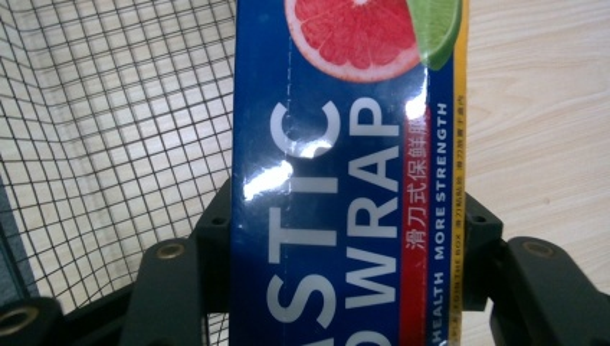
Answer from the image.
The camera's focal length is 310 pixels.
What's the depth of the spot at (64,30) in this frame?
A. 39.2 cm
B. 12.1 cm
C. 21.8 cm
C.
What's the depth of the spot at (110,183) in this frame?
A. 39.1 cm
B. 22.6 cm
B.
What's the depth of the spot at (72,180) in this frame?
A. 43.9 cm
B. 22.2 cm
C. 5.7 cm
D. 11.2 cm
B.
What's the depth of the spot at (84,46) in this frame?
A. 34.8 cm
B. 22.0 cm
B.
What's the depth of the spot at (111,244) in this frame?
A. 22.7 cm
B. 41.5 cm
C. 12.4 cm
A.
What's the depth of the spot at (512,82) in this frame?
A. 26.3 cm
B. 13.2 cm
A.
